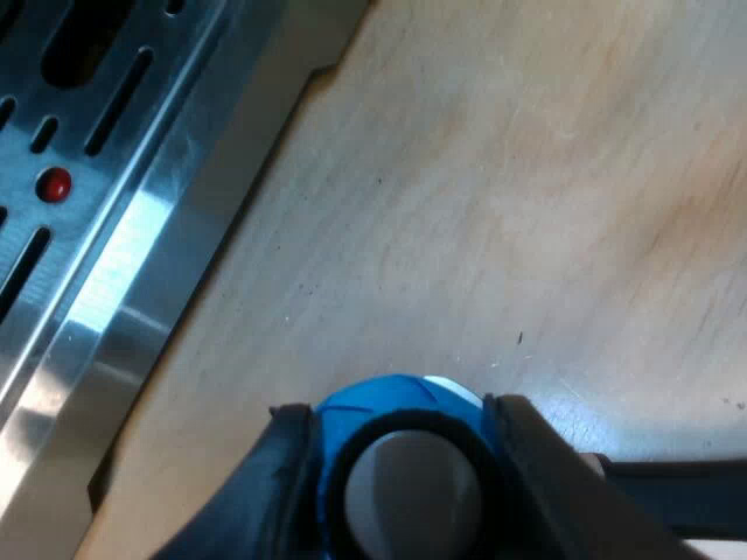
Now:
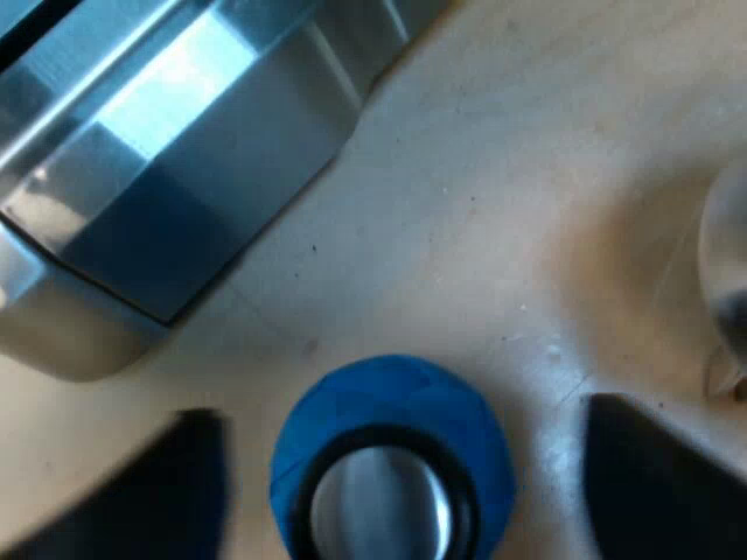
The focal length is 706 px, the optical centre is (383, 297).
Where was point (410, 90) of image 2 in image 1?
[146, 437]
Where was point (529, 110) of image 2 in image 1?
[229, 426]
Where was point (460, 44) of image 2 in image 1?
[172, 393]
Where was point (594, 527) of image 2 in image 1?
on the gripper
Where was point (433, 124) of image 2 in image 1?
[167, 456]
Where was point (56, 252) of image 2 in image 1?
out of view
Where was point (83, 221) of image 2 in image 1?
out of view
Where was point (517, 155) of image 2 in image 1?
[228, 462]
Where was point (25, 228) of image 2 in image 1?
out of view
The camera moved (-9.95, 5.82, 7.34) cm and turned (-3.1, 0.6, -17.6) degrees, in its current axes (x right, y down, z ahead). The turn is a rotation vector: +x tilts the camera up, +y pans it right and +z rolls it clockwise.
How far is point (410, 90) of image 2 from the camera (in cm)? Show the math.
In image 1: (146, 437)
Lens distortion: small
With the camera's turn undone = (146, 437) rotated by (3.1, -0.6, 17.6) degrees = (114, 320)
Parallax in x = 114 − 410 = -296 px
Pixels from centre = 114 − 383 = -269 px
Depth = (focal length × move right − pixels from centre × move ahead) / parallax = (706 × (-9.95) − (-269) × 7.34) / (-296) = (-7024.7 − (-1974.46)) / (-296) = -5050.24 / (-296) = 17.1 cm
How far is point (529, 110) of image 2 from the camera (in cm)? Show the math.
In image 1: (229, 426)
Lens distortion: small
With the camera's turn undone = (229, 426) rotated by (3.1, -0.6, 17.6) degrees = (196, 334)
Parallax in x = 196 − 529 = -333 px
Pixels from centre = 196 − 383 = -187 px
Depth = (focal length × move right − pixels from centre × move ahead) / parallax = (706 × (-9.95) − (-187) × 7.34) / (-333) = (-7024.7 − (-1372.58)) / (-333) = -5652.12 / (-333) = 17.0 cm
